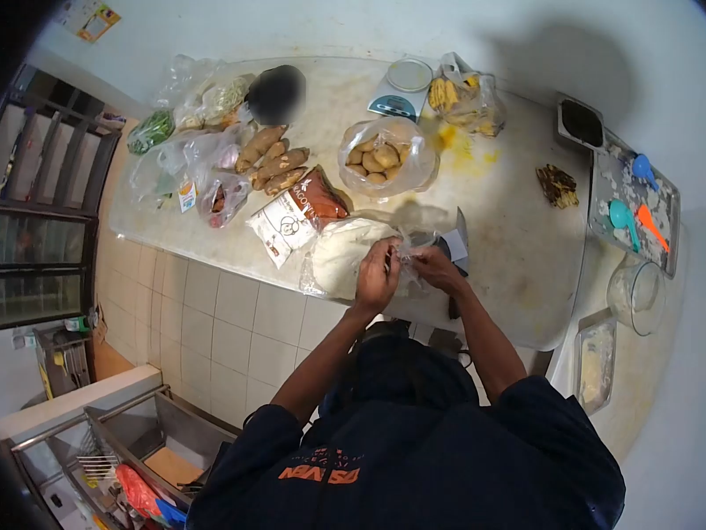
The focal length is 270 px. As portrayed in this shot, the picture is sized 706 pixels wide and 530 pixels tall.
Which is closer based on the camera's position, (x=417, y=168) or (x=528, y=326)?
(x=417, y=168)

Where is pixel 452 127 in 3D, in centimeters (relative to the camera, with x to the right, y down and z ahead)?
(27.5, -39.6, 66.9)

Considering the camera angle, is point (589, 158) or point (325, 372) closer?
point (325, 372)

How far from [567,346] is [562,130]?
0.623m

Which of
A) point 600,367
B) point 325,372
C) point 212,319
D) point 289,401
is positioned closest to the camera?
point 289,401

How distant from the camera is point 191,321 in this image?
64.79 inches

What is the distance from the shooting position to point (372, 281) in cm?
45.5

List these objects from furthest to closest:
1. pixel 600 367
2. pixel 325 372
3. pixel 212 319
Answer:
pixel 212 319
pixel 600 367
pixel 325 372

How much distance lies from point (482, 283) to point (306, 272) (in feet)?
1.502

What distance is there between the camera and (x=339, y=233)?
0.676 metres

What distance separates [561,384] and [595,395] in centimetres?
20.0

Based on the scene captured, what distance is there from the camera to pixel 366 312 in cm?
45.2

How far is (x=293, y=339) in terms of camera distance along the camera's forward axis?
4.956 feet

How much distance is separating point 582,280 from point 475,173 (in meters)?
0.452

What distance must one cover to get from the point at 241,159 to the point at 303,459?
2.465ft

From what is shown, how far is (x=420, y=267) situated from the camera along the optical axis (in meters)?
0.520

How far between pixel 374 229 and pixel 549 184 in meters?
0.513

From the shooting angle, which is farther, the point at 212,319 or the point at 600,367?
the point at 212,319

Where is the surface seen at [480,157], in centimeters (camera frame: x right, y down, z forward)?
(34.2, -30.0, 64.7)

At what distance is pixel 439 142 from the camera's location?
2.195ft

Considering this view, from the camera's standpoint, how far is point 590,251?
58.0 centimetres

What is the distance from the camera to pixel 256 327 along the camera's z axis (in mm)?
1531

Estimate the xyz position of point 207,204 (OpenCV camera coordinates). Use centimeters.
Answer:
(-38.3, -16.0, 62.8)
